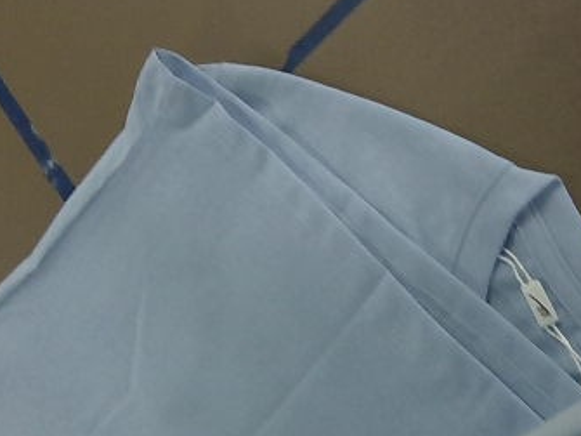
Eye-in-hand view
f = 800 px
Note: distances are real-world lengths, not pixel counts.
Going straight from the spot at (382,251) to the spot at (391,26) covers 4 inches.
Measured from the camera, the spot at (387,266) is 14 inches away.
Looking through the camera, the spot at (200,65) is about 16 inches away.
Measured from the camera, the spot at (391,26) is 15 inches away.
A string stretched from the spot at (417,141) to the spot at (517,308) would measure 3 inches.
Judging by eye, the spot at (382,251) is 14 inches from the camera.
